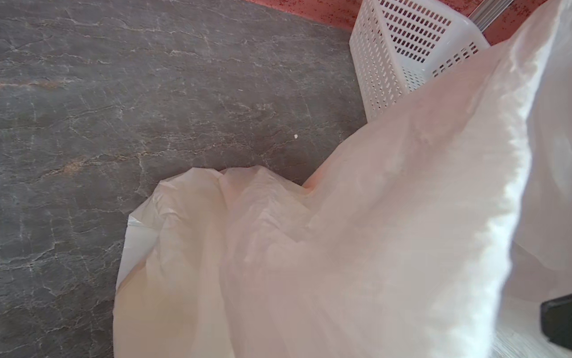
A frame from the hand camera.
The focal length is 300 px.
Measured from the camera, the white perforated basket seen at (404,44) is 66 centimetres away.
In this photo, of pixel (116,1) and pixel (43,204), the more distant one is pixel (116,1).
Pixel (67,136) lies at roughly 28 centimetres from the camera.
